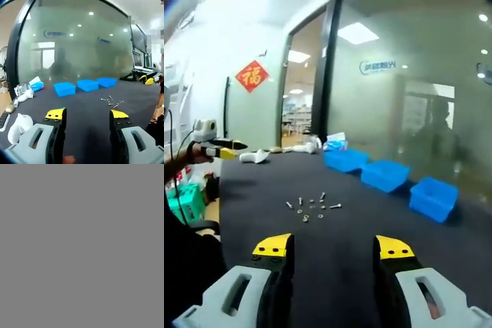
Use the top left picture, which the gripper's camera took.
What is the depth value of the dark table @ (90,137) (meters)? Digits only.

0.149

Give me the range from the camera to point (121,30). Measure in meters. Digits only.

0.905

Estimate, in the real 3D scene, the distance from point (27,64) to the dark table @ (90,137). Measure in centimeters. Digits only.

73.3

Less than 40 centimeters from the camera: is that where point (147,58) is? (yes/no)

No

